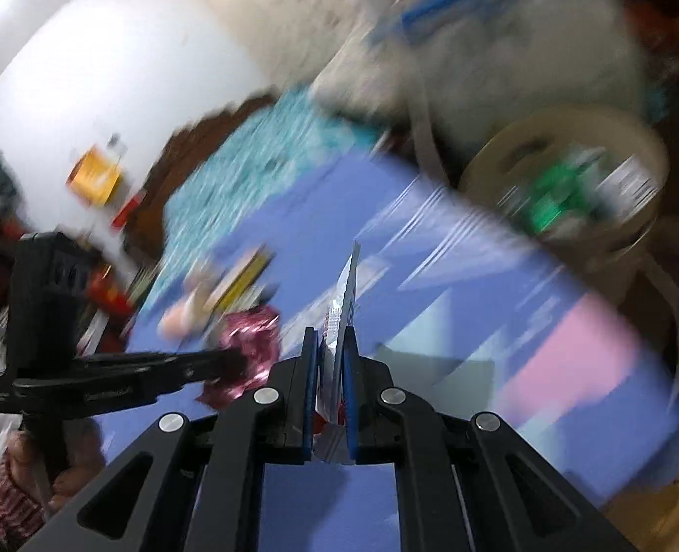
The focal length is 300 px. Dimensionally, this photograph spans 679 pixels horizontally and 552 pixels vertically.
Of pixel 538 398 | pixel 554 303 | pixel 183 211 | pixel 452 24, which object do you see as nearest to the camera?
pixel 538 398

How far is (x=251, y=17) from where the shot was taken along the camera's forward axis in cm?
147.4

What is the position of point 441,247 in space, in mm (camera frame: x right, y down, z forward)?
(82, -22, 234)

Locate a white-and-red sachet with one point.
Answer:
(345, 295)

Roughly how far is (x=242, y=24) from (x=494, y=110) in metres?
2.262

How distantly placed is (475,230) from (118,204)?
8.320 feet

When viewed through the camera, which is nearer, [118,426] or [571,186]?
[571,186]

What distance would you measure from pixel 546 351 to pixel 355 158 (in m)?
0.488

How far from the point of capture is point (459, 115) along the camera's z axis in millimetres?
436

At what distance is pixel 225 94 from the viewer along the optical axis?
2004mm

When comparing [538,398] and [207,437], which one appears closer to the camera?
[207,437]

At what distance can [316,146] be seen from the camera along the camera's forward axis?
74.6 centimetres

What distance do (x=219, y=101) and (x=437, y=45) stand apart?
88.91 inches

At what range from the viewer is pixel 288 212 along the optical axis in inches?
22.39

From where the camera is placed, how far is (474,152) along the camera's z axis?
19.50 inches

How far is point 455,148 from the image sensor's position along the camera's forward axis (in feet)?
1.737

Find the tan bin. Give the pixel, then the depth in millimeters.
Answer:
(570,176), 231 millimeters

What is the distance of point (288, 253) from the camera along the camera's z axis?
43.2 cm

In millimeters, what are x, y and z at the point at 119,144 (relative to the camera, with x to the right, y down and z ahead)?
(-1706, -1015, 1743)
